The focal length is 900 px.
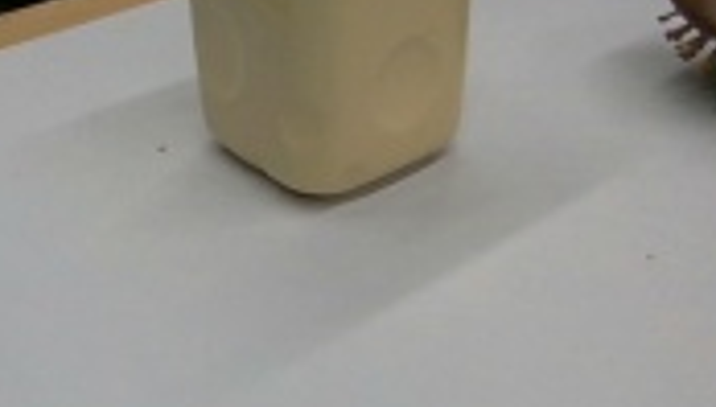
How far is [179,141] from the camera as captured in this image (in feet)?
1.21

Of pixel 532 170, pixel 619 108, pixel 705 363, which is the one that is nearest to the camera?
pixel 705 363

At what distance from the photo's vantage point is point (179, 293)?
0.28 meters

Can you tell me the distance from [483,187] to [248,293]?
4.07 inches

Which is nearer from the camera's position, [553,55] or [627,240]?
[627,240]

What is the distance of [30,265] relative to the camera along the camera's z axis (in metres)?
0.29

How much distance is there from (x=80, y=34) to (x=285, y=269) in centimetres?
24.0

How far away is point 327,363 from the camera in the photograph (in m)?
0.26

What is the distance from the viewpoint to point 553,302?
28.3cm

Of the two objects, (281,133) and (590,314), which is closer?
(590,314)

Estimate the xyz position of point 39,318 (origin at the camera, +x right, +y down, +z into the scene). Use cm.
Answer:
(-10.0, 3.6, 27.1)

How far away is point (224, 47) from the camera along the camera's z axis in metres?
0.32

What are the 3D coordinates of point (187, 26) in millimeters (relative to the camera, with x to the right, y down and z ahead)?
(-93, -96, 473)

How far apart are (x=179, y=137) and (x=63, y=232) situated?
76 mm

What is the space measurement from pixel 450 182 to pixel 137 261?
120 mm

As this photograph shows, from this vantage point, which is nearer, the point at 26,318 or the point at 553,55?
the point at 26,318

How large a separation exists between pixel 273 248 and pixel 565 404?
108 mm

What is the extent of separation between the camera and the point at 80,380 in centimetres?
24.9

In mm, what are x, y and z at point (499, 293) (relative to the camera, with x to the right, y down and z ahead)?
(43, 28, 286)

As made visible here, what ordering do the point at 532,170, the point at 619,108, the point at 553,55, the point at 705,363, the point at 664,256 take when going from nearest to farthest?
the point at 705,363
the point at 664,256
the point at 532,170
the point at 619,108
the point at 553,55

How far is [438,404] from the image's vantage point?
246 millimetres

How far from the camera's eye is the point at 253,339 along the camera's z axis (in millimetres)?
267

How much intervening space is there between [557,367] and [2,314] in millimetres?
168
